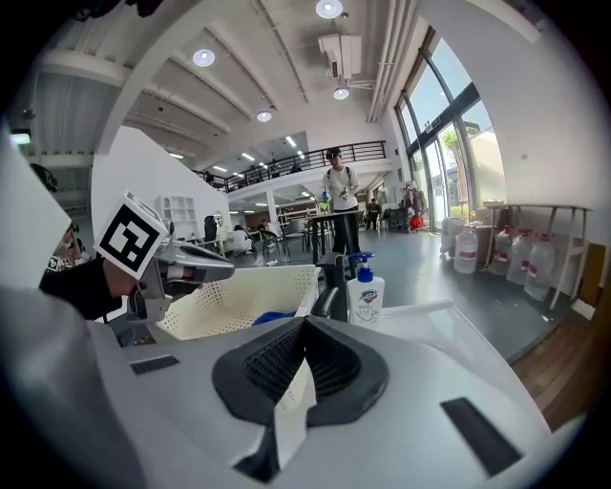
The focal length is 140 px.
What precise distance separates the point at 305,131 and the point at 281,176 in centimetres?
224.6

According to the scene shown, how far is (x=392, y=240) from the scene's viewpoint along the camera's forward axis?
318.9cm

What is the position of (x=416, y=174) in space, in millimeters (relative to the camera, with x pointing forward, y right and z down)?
(3516, 3353, -2210)

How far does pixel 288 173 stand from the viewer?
6056 millimetres

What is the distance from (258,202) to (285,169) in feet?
6.793

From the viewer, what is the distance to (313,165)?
18.673 feet

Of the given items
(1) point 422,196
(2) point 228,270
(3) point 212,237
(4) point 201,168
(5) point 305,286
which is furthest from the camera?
(4) point 201,168

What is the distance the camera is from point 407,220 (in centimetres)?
392.5

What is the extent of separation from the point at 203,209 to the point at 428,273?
5182mm

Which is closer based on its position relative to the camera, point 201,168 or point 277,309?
point 277,309

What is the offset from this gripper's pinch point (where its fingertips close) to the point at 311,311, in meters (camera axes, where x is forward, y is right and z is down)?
(0.097, 0.014, 0.044)

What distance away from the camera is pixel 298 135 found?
5542 millimetres

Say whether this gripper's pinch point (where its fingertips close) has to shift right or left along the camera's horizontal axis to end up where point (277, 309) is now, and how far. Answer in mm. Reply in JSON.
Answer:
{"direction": "left", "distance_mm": 72}

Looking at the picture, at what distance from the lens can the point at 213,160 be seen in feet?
19.662

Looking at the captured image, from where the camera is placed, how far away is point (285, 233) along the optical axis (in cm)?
302.5

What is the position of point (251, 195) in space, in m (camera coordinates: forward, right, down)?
(6.162, -2.525, -2.344)

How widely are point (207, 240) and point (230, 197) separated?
474.7 centimetres

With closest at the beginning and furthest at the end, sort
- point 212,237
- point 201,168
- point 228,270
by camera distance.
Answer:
point 228,270 < point 212,237 < point 201,168

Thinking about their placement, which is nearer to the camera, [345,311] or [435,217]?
[345,311]

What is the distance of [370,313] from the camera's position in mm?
264

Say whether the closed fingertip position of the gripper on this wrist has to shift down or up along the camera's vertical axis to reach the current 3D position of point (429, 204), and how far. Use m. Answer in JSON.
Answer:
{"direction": "up", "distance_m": 1.181}

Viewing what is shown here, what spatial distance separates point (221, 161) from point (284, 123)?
12.012 ft

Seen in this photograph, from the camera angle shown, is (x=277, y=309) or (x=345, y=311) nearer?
(x=345, y=311)

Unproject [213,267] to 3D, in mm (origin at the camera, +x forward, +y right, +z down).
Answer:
(186, -135, 31)

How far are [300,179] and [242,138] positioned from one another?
3537mm

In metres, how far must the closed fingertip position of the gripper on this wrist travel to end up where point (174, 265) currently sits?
0.161

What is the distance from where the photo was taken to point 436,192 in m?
2.805
